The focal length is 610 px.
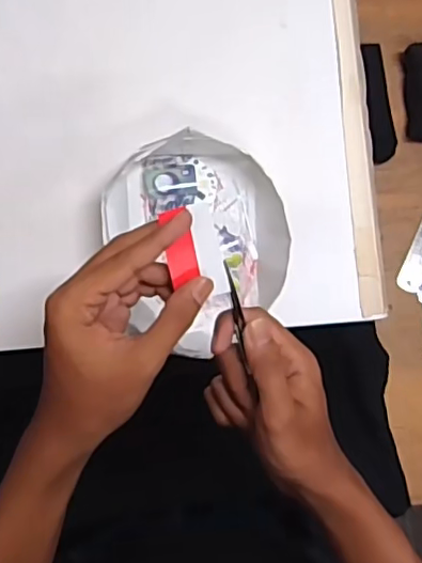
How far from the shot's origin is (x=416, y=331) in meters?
0.77

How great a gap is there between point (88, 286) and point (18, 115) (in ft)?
0.95

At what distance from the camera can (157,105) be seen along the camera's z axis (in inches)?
23.69

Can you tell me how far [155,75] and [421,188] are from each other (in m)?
0.39

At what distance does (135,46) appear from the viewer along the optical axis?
0.60 m

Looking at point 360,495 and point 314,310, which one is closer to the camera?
point 360,495

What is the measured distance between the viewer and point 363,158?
60.6cm

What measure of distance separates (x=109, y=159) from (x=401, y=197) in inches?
15.77

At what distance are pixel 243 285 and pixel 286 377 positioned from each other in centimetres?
18.3

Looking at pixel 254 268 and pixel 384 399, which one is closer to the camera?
pixel 254 268

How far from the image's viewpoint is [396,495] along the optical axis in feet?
2.42

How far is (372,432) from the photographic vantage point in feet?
2.37

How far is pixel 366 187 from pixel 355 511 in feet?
1.04

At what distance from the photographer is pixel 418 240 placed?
0.78 metres

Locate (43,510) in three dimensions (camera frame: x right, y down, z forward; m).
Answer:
(-0.101, 0.137, 0.376)

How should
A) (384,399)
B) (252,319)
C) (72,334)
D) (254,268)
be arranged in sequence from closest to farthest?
(72,334) → (252,319) → (254,268) → (384,399)

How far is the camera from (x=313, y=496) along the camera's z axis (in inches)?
16.36

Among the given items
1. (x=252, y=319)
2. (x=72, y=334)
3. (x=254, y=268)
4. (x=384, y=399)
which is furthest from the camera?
(x=384, y=399)

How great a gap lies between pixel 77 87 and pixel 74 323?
316mm

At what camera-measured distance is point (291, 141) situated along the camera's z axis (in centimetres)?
60.7

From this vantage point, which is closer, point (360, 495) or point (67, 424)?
point (67, 424)

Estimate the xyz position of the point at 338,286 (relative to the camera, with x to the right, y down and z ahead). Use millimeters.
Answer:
(125, 5, 596)

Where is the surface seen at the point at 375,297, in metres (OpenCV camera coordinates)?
(0.162, 0.015, 0.597)
